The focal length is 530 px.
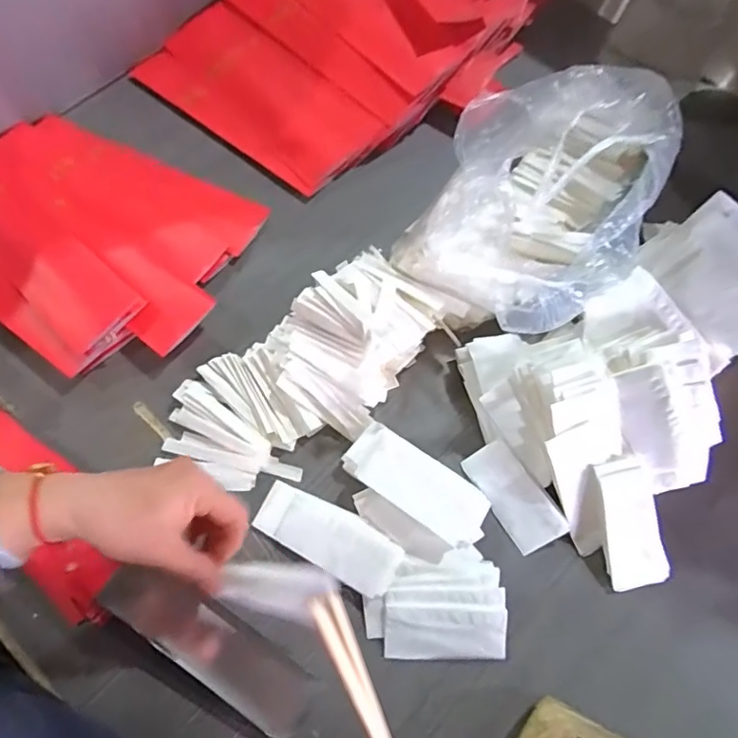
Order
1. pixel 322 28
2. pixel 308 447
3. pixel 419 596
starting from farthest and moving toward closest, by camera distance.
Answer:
1. pixel 322 28
2. pixel 308 447
3. pixel 419 596

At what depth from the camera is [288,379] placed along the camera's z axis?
0.475 meters

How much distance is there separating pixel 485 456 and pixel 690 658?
0.223 metres

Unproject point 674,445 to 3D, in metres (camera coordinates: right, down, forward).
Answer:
(0.248, 0.067, 0.466)

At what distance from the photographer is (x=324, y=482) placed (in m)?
0.468

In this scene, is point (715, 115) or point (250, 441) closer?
point (250, 441)

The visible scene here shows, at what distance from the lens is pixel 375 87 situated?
627mm

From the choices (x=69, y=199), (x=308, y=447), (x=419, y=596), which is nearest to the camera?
(x=419, y=596)

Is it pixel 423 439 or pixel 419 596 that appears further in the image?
pixel 423 439

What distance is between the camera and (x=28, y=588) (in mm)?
400

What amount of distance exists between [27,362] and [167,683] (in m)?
0.321

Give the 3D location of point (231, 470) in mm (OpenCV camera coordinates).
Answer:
(-126, 93, 459)

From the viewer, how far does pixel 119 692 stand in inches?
14.52

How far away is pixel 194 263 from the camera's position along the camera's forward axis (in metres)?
0.526

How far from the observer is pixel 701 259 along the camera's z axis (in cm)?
50.8

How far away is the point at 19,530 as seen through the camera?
30.6 cm

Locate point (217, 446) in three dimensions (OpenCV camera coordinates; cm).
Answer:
(-13.9, 7.2, 46.3)

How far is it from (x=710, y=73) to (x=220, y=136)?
585mm

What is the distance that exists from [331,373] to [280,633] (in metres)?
0.225

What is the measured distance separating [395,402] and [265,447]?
0.131 metres

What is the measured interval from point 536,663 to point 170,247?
0.502m

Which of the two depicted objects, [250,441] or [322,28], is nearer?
[250,441]

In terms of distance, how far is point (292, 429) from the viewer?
481 mm
